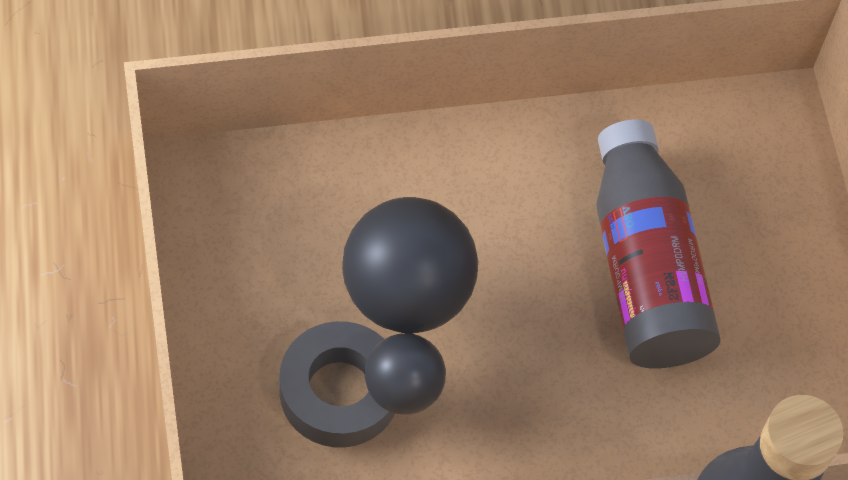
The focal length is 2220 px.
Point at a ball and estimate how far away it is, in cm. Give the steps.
Pixel: (410, 265)
Edges: (342, 265), (477, 265)
Span in the image = 477 - 342 = 135 px
Actual span ~ 6.5 cm
Depth = focal length * actual span / span in the image = 2220 * 6.5 / 135 = 106.9 cm
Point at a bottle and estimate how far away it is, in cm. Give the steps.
Pixel: (652, 252)
Edges: (621, 121), (679, 365)
Span in the image = sqrt((679 - 621)**2 + (365 - 121)**2) = 251 px
Actual span ~ 13.1 cm
Depth = focal length * actual span / span in the image = 2220 * 13.1 / 251 = 115.9 cm
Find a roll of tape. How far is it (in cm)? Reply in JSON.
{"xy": [317, 412], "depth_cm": 109.5}
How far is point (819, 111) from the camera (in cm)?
121.4
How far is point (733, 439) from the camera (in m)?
1.12
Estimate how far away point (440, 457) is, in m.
1.11
